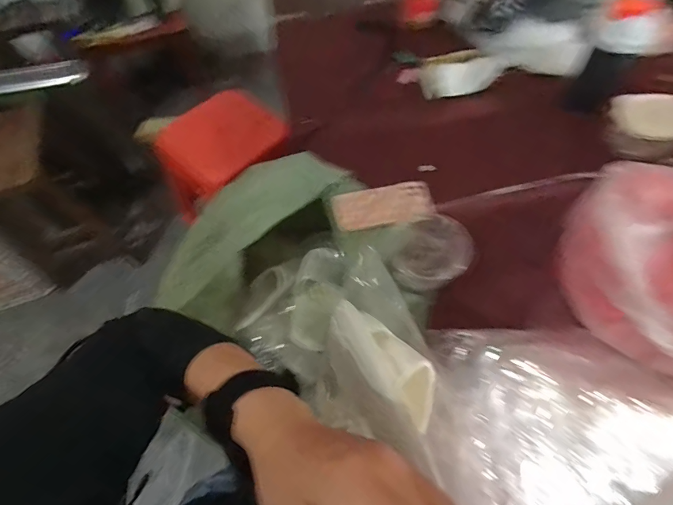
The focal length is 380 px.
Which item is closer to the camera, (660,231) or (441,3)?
(660,231)

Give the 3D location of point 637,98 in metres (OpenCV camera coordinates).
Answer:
(0.527, -0.270, 0.684)

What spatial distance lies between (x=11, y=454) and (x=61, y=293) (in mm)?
1083

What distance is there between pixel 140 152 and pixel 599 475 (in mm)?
1733

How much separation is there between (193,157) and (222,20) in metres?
0.87

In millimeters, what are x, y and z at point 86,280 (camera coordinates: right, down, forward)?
(-855, 94, 1279)

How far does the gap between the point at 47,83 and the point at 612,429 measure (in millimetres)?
1396

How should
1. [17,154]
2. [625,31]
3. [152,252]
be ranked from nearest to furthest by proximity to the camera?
[625,31], [17,154], [152,252]

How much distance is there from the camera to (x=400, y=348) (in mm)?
329

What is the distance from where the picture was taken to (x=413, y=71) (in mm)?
823

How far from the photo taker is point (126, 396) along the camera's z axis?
422 mm

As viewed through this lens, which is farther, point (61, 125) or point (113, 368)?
point (61, 125)

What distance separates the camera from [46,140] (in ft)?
3.91

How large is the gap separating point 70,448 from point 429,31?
103.4 centimetres

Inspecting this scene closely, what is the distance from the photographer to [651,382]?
0.50 metres

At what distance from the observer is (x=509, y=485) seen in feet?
1.34

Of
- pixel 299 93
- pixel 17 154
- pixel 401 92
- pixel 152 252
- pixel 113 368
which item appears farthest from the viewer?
pixel 152 252

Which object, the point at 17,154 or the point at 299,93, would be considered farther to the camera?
the point at 17,154

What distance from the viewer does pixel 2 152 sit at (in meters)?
1.12

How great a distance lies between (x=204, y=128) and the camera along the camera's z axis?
117.7 cm

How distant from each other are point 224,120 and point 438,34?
64.4 cm

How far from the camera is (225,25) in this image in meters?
1.75

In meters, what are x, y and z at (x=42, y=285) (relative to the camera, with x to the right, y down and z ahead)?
(-0.945, 0.105, 1.200)
